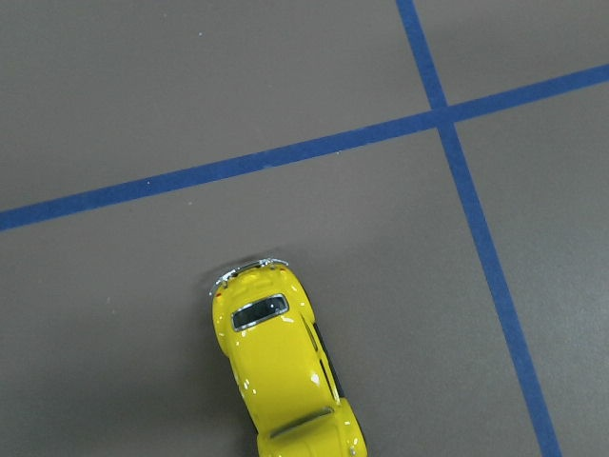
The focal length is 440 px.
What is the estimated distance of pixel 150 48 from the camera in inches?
9.40

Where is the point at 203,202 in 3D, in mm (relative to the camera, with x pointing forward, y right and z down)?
(229, -53, -13)

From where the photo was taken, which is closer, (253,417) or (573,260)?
(253,417)

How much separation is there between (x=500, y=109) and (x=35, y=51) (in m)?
0.255

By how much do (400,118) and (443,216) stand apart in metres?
0.058

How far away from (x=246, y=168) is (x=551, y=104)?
174 millimetres

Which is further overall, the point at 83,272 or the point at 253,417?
the point at 83,272

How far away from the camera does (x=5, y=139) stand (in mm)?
229

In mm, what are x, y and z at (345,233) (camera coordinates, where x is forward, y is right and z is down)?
(232, 22, 4)

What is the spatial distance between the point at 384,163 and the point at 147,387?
167mm

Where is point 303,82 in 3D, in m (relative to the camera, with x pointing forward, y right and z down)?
(0.242, -0.001, -0.080)

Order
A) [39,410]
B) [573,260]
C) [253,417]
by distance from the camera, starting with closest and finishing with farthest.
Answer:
[253,417]
[39,410]
[573,260]

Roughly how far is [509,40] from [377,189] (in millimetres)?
117

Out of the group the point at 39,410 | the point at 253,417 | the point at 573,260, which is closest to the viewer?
the point at 253,417

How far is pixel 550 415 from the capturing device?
0.740 ft

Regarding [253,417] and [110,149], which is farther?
[110,149]

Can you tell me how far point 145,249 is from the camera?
224mm

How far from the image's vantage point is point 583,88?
247mm

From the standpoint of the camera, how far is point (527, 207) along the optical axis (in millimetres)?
239

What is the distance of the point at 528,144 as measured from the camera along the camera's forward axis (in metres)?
0.242

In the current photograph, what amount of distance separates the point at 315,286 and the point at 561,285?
5.22 inches

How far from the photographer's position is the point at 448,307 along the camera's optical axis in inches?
9.02

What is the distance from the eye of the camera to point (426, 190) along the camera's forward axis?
0.237 metres
